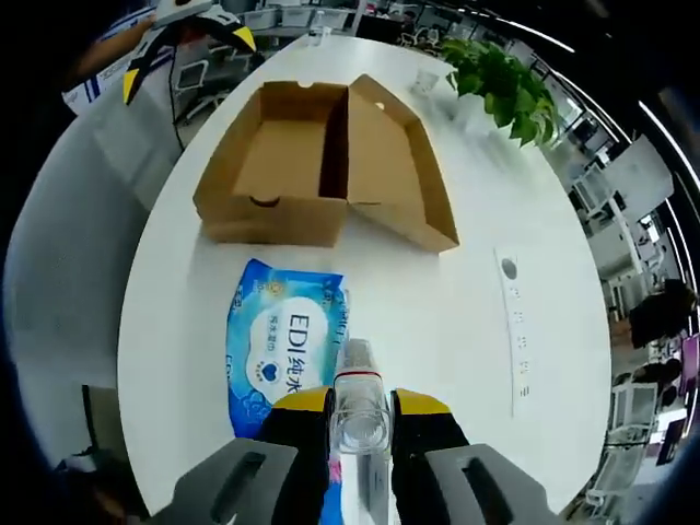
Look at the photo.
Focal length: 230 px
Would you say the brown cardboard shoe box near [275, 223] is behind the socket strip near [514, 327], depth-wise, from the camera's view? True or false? false
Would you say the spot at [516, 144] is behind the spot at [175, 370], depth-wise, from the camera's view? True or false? true
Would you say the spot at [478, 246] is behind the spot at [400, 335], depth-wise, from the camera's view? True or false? true
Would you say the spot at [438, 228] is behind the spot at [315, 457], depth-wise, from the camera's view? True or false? true
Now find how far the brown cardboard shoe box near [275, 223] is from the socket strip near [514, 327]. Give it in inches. It comes to 14.7 inches.
